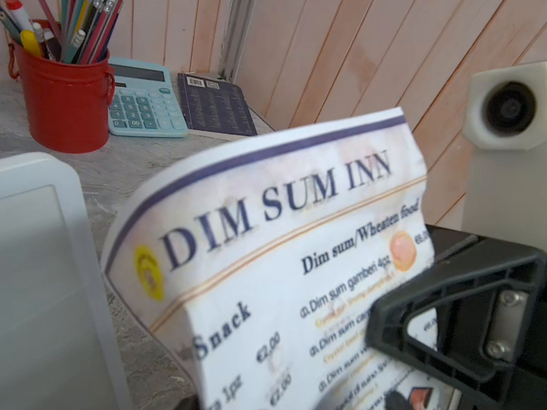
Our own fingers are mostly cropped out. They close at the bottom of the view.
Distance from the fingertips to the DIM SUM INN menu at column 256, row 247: 4.9 centimetres.
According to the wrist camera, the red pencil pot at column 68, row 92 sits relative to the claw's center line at 5.4 centimetres up.
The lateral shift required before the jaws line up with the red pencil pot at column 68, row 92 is 25.7 centimetres to the left.
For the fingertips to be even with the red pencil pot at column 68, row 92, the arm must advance 33.0 centimetres.
